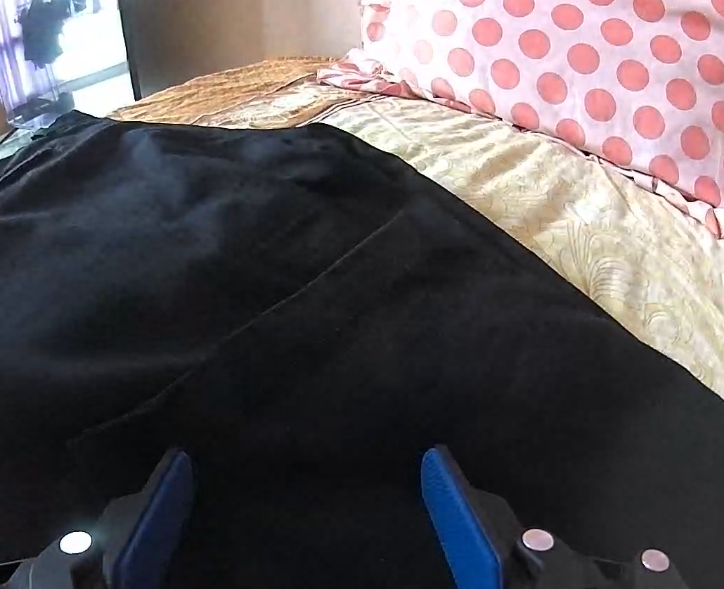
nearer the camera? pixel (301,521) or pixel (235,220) Pixel (301,521).
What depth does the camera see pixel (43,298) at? 16.0 cm.
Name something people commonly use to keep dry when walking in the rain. An umbrella
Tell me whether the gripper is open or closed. The gripper is open.
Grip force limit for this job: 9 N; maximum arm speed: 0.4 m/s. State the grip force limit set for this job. 9 N
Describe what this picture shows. A gripper with blue-padded fingers is over a black cloth on a bed with a gold patterned cover, near a white or pale pink pillow with coral polka dots.
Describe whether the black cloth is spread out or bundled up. The black cloth is spread out over the bed.
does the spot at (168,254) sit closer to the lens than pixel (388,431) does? No.
